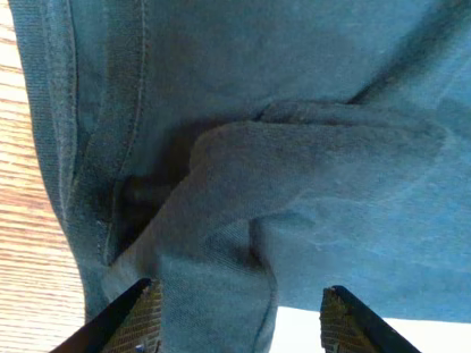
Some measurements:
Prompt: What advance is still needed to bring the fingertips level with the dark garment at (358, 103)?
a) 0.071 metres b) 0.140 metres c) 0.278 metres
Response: a)

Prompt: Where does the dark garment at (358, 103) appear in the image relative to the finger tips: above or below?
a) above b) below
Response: a)

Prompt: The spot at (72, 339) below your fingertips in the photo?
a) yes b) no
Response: a)

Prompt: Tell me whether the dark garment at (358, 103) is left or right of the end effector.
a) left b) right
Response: b)

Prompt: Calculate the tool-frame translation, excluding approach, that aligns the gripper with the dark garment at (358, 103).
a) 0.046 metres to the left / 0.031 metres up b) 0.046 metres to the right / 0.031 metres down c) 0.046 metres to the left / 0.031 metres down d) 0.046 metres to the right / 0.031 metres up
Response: d)

